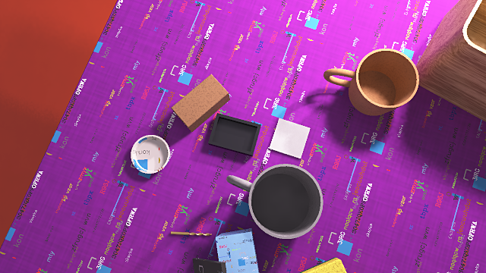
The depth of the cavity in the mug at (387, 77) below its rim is 65 mm.
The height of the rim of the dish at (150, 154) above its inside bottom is 10 mm.
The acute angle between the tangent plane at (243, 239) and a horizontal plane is 0°.
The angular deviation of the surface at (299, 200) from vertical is 90°.
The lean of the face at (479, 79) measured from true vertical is 0°.
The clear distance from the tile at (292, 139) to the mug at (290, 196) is 26 mm.
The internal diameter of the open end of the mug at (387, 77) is 80 mm.
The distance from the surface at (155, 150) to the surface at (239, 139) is 129 mm.
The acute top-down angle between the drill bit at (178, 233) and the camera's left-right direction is 3°.
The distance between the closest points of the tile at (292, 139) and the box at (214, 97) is 82 mm.
